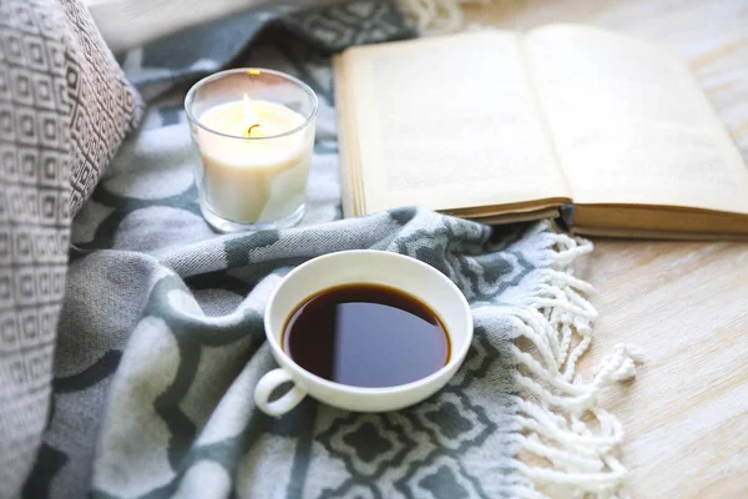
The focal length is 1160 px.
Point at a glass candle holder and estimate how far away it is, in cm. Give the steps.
Position in the image: (252, 147)
Opposite edges: (251, 67), (253, 228)
Size in pixels = sqrt((253 - 251)^2 + (228 - 67)^2) = 161 px
Physical size ≈ 9.0 cm
Depth = focal length * physical size / size in pixels = 1160 * 9.0 / 161 = 64.8 cm
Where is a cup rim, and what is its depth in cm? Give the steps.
Position in the image: (370, 389)
Opposite edges: (266, 334), (473, 327)
Size in pixels = sqrt((473 - 266)^2 + (334 - 327)^2) = 207 px
Physical size ≈ 9.7 cm
Depth = focal length * physical size / size in pixels = 1160 * 9.7 / 207 = 54.4 cm
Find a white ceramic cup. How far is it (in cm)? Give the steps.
Position in the image: (372, 275)
Opposite edges: (254, 389), (461, 295)
Size in pixels = sqrt((461 - 254)^2 + (389 - 295)^2) = 227 px
Physical size ≈ 11.4 cm
Depth = focal length * physical size / size in pixels = 1160 * 11.4 / 227 = 58.3 cm
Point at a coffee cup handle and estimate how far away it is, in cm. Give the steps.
Position in the image: (271, 387)
Opposite edges: (254, 387), (301, 401)
Size in pixels = sqrt((301 - 254)^2 + (401 - 387)^2) = 49 px
Physical size ≈ 2.2 cm
Depth = focal length * physical size / size in pixels = 1160 * 2.2 / 49 = 52.1 cm
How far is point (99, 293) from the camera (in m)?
0.596
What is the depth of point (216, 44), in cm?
75.6
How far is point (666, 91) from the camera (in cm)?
76.2
